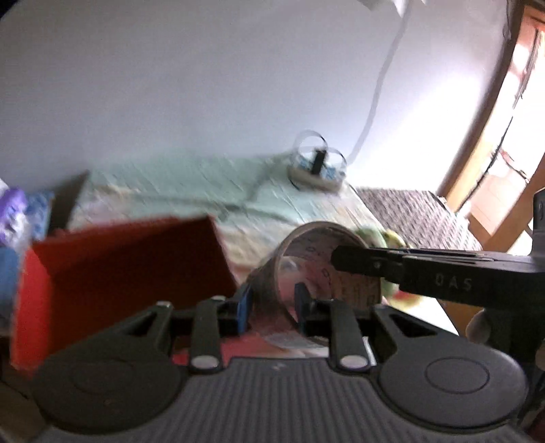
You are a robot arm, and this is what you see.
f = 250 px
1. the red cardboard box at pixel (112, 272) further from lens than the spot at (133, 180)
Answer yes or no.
No.
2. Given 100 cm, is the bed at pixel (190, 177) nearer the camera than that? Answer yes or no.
Yes.
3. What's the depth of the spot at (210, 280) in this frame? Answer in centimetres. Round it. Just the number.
39
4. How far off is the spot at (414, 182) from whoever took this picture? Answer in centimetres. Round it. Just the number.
116
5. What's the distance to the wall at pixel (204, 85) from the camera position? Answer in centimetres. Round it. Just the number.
56
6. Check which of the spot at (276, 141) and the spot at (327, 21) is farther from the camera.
spot at (276, 141)
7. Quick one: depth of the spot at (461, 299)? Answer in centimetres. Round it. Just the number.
10
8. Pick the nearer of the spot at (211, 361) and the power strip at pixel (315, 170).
spot at (211, 361)
